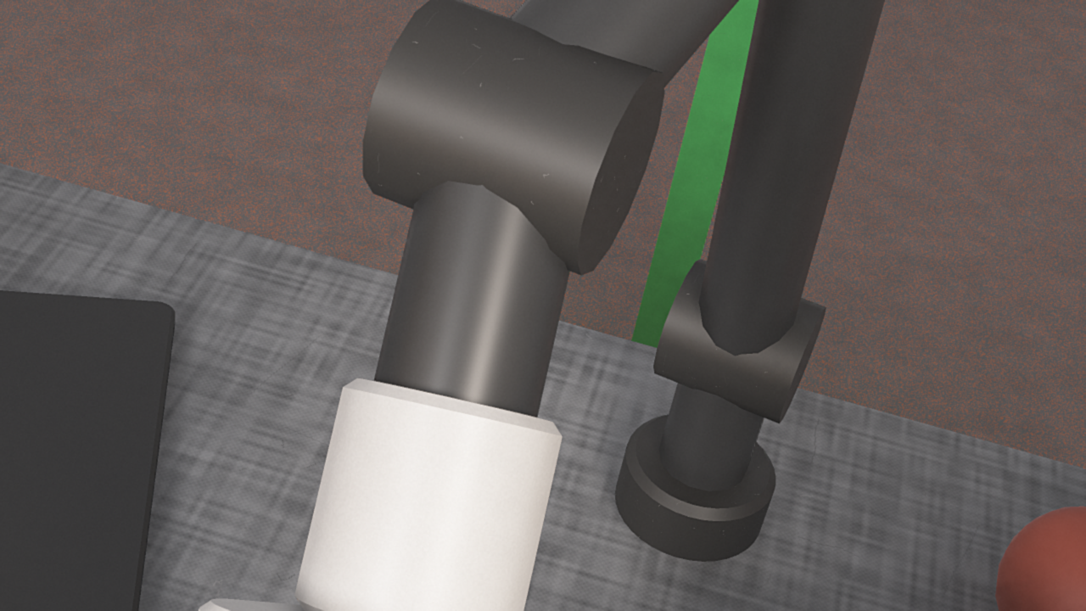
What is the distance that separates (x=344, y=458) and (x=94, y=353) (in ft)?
1.42

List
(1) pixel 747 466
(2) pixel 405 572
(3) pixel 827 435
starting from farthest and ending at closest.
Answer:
(3) pixel 827 435 → (1) pixel 747 466 → (2) pixel 405 572

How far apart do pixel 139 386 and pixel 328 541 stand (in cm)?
41.4

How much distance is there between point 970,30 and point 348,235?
153.8cm

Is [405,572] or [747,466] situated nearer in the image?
[405,572]

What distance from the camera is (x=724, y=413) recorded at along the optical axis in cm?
73.2

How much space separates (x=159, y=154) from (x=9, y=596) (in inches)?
77.12

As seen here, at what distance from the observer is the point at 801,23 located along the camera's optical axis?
55.2cm

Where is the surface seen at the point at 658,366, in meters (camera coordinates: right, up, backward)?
(0.051, -0.027, -0.726)

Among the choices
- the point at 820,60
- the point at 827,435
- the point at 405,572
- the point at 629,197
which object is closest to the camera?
the point at 405,572

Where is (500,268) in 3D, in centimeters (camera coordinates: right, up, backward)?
(-1.0, 0.9, -40.2)

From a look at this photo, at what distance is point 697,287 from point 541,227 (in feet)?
1.05

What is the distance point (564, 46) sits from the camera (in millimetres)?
410

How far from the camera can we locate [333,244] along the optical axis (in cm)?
245.8

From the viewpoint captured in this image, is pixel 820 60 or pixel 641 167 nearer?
pixel 641 167

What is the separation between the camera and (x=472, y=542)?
15.41 inches

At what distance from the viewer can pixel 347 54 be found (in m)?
2.90

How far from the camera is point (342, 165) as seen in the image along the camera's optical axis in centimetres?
262.5

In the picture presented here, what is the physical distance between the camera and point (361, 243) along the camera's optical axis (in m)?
2.47

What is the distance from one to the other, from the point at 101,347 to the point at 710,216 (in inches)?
45.83

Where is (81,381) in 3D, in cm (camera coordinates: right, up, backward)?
(-21.9, -3.6, -78.3)

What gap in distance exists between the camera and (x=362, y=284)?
35.25 inches

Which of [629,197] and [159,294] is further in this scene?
[159,294]
